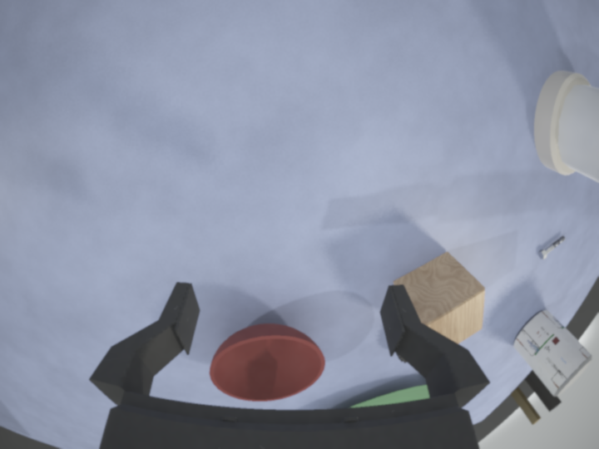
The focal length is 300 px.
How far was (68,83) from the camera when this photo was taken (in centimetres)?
10.9

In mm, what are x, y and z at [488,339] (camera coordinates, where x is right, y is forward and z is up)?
(235, 301, -143)

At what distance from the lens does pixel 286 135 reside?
0.488 ft

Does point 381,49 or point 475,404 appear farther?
point 475,404

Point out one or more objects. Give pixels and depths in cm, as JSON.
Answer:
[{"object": "bowl", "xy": [266, 363], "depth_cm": 22.0}, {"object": "bolt", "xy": [543, 252], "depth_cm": 24.0}, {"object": "can", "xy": [551, 352], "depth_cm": 25.9}, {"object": "block", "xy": [446, 297], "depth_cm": 17.7}]

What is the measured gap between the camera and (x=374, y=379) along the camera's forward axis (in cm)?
27.4

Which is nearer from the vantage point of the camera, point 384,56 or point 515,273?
point 384,56

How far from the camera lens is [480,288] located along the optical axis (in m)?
0.170

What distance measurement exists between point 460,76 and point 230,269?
18.7 centimetres

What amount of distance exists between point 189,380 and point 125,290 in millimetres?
106

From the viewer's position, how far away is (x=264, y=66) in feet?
0.428

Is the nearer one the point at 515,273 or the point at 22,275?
the point at 22,275

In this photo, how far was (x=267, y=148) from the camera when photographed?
150 mm

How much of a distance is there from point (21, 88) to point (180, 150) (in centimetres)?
10.7

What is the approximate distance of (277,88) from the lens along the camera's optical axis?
137mm

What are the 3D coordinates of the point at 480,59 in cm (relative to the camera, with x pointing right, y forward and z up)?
(11.5, 14.6, 10.5)

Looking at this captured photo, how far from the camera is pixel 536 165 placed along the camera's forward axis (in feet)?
0.635

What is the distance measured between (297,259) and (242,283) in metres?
0.038
